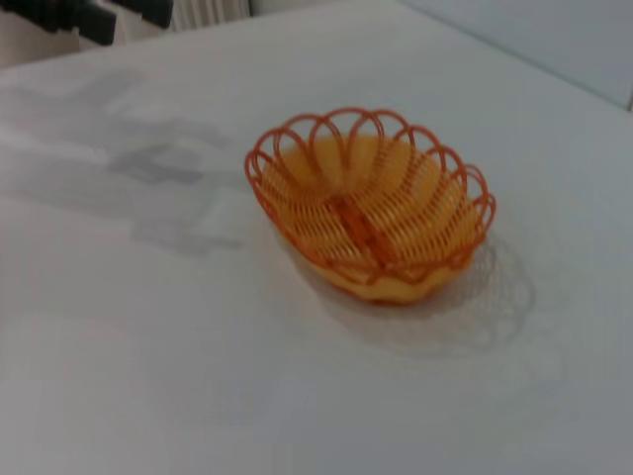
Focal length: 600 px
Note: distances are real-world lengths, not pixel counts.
Please give distance of the point at x=207, y=38 from the point at x=472, y=180. Answer: 422 mm.
Where along the depth axis is the point at x=244, y=303, counting from the camera? Answer: 344 mm.
Which has more distance from the camera: the point at x=207, y=38 or the point at x=438, y=384? Answer: The point at x=207, y=38.
Is the point at x=441, y=445 or is the point at x=323, y=55 the farther one from the camera? Answer: The point at x=323, y=55.
Checking: how far is the point at x=438, y=384 from the point at x=513, y=392? Answer: 35 mm.
Determine the distance from the point at x=244, y=303 to the point at x=323, y=55. Answer: 385 mm.
